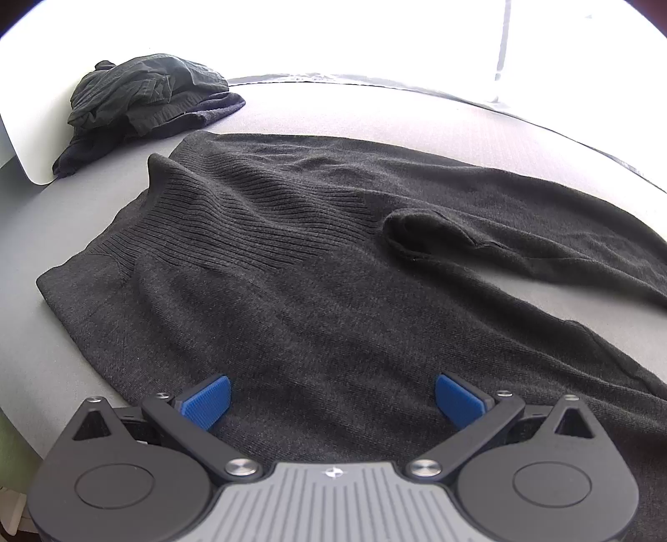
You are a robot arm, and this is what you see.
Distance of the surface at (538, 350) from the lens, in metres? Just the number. 0.15
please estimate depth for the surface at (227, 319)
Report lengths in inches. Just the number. 7
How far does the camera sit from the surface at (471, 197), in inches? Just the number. 10
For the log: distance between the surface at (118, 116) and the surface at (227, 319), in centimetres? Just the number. 45
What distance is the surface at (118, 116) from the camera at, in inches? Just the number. 13
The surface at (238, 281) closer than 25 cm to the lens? yes
